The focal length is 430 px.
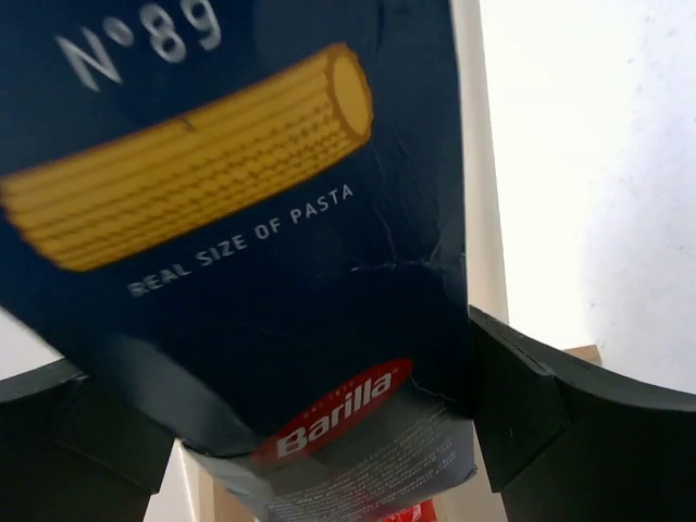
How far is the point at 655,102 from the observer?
13.28 inches

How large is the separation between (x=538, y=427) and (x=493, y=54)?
2.066 ft

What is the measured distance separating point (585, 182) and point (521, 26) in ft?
0.729

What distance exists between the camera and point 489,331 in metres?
0.112

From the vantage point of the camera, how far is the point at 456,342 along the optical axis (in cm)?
9.6

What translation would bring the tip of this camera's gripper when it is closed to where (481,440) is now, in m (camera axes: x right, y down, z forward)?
(0.043, 0.033, -0.030)

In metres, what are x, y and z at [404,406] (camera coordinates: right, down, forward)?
(0.012, 0.033, 0.100)

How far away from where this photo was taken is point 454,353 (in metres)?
0.098

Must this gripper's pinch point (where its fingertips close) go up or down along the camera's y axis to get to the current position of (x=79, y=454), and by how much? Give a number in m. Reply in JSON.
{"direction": "down", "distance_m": 0.019}

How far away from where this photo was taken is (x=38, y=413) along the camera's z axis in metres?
0.068

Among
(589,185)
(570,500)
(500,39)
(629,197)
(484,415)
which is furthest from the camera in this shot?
(500,39)

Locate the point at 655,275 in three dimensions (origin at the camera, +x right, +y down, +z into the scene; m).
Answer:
(0.261, 0.007, 0.361)

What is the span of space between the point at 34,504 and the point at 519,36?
24.15 inches

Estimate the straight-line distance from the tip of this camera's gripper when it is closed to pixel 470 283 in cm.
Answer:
56.0

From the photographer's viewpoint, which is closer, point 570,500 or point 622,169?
point 570,500

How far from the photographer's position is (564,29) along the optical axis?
0.433 m

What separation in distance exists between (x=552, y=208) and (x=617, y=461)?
494mm

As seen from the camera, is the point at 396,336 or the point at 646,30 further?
the point at 646,30

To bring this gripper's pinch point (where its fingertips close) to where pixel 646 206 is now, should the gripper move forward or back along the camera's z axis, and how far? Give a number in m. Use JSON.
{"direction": "forward", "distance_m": 0.211}

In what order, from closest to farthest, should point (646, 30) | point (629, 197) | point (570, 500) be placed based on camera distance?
point (570, 500) < point (646, 30) < point (629, 197)

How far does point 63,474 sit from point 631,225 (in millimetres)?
439

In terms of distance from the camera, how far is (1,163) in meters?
0.046

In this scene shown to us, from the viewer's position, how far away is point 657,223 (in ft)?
1.156

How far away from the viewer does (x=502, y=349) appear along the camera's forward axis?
10.2cm

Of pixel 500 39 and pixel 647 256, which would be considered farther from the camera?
pixel 500 39

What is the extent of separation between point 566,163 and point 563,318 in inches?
7.16

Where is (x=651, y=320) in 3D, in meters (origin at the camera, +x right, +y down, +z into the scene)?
(0.266, 0.047, 0.372)
